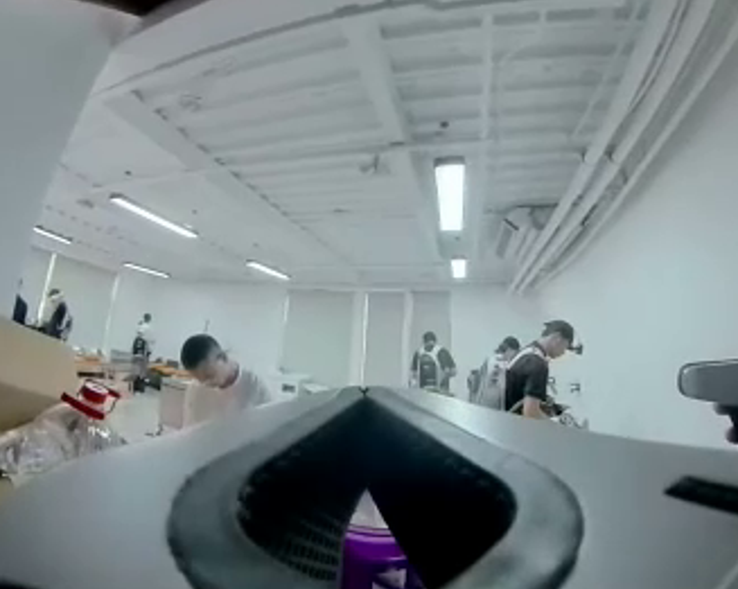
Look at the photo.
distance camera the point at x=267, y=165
approx. 2.63 m

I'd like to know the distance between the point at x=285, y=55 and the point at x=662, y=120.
approx. 2.06 m

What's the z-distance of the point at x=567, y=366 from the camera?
approx. 3.78 m

